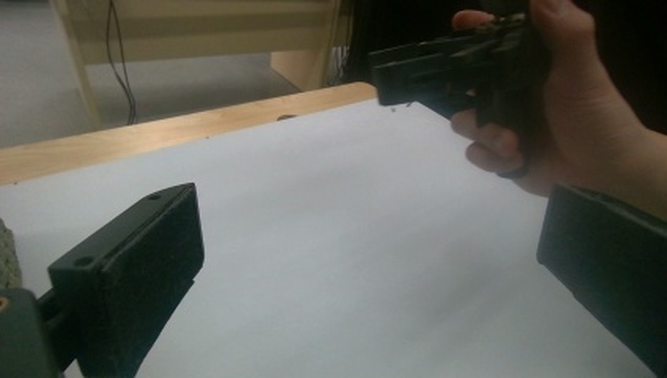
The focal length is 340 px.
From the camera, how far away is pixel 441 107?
2.160 feet

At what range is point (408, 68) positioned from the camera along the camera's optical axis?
19.5cm

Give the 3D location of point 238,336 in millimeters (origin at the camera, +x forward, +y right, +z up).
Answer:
(262, -73, -113)

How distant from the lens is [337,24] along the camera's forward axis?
179.2 cm

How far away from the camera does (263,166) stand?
0.430 m

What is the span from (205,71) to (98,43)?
36.36 inches

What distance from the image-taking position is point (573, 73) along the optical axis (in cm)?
19.9

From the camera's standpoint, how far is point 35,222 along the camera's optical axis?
12.15 inches

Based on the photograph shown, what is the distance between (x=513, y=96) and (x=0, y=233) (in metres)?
0.392

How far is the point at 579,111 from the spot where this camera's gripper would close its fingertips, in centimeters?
17.7

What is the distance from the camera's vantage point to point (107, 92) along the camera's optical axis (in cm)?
173.1

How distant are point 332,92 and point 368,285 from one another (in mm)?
466

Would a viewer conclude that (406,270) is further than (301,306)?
Yes

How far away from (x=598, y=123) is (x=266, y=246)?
277 millimetres

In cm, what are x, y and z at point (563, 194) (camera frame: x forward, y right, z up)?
(8.5, 5.8, -0.1)

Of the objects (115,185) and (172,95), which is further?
(172,95)

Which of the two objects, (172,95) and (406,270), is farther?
(172,95)

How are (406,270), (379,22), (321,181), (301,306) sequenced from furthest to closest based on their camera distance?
(379,22) > (321,181) > (406,270) > (301,306)

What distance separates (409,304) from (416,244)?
0.248 feet

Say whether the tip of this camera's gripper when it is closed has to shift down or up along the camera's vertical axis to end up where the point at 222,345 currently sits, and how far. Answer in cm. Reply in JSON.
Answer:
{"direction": "down", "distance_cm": 11.5}

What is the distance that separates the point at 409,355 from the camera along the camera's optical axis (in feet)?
0.896

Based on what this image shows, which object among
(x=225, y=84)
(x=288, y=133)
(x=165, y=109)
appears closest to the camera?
(x=288, y=133)

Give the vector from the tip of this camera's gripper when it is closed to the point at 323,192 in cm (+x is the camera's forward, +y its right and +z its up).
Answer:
(29.9, -2.2, -0.2)

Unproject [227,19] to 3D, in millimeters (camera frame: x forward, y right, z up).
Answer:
(1496, -468, 747)

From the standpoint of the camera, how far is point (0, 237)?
0.843ft

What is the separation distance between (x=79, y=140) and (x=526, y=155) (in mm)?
509

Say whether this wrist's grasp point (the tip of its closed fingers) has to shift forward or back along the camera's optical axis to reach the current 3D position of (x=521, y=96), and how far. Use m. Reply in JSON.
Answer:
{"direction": "forward", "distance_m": 0.121}
